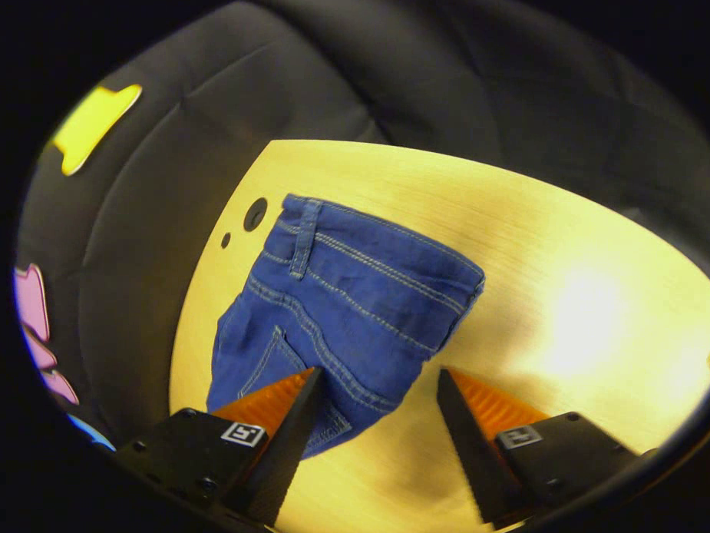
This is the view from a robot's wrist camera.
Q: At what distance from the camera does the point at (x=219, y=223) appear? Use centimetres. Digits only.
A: 39.6
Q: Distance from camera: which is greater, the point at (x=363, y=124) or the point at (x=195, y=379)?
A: point at (x=363, y=124)
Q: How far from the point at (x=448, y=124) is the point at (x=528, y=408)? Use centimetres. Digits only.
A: 53.2
